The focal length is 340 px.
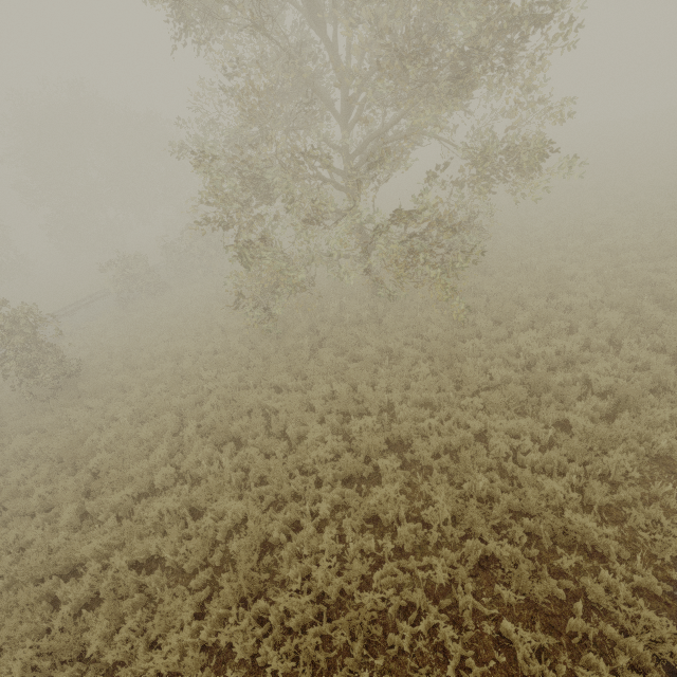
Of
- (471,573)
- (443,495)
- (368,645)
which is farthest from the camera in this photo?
(443,495)

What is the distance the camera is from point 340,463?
7.58 meters

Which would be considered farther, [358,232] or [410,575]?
[358,232]

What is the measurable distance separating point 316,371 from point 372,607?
6.02 m

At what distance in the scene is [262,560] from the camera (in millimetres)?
6102

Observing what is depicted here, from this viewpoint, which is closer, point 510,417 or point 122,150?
point 510,417

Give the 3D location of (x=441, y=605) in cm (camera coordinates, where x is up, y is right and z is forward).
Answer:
(-407, 157, 516)

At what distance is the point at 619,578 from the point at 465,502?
2.24 metres

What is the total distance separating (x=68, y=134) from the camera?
2908 cm

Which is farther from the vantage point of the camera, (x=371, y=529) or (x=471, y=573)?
(x=371, y=529)

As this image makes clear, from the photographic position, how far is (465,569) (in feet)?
17.5

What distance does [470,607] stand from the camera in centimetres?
489

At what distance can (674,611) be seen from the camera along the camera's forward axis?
459cm

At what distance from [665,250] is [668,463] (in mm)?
9291

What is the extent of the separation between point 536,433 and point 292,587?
18.3ft

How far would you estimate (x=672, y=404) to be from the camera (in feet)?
22.9

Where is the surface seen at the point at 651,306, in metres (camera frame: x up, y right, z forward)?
(0.91, 8.81, 9.54)

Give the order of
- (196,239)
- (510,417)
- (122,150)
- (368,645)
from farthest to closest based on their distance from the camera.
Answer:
(122,150)
(196,239)
(510,417)
(368,645)

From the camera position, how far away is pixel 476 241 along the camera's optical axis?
448 inches

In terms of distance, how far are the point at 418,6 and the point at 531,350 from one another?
27.1 ft
